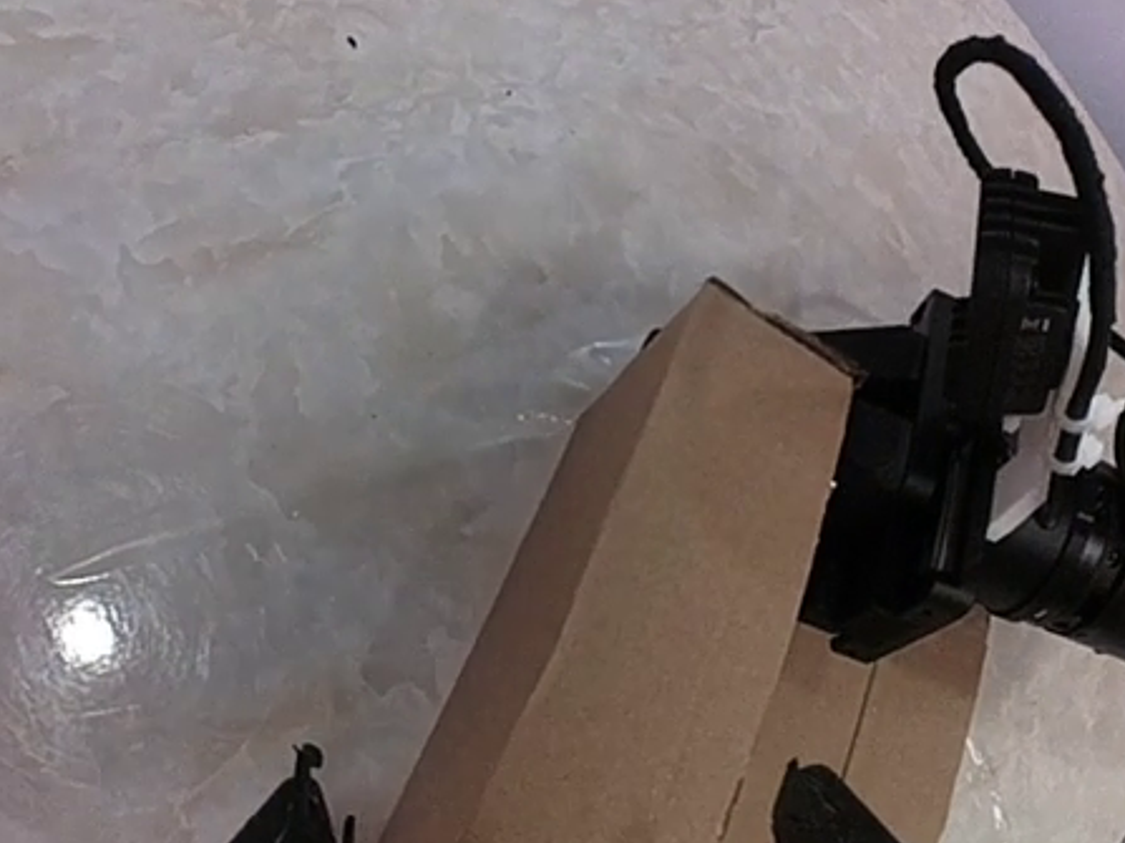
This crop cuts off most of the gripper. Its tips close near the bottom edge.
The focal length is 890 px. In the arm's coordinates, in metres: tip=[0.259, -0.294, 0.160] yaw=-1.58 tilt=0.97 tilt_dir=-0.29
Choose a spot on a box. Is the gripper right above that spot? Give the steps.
Box: pixel (580, 826)
Spot straight below the gripper: (345, 793)
Gap right in the image ≈ 0.028 m
Gap up in the image ≈ -0.005 m
Image right, in the arm's axes = (cos(yaw), sin(yaw)) = (cos(-1.58), sin(-1.58)) = (-0.009, -1.000)
Image up, in the arm's axes = (-sin(yaw), cos(yaw)) = (1.000, -0.009)
Move = gap right · image right + gap up · image up = 0.028 · (-0.009, -1.000) + (-0.005) · (1.000, -0.009) = (-0.005, -0.028) m
New position = tip + move = (0.259, -0.294) + (-0.005, -0.028) = (0.254, -0.322) m
Length of the move = √((-0.005)² + (-0.028)²) = 0.028 m
Lined up (within 0.02 m)? 0.028 ≥ 0.02, so no
